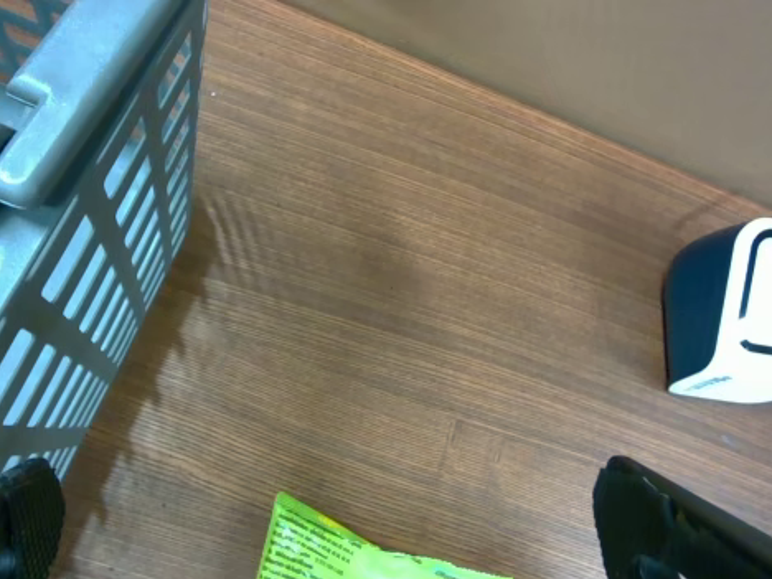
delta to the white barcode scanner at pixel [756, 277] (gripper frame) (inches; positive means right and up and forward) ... [11, -3, 10]
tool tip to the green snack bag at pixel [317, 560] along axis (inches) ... 5
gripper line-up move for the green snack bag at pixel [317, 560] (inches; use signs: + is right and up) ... [0, -8]
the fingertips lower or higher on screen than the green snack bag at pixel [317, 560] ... higher
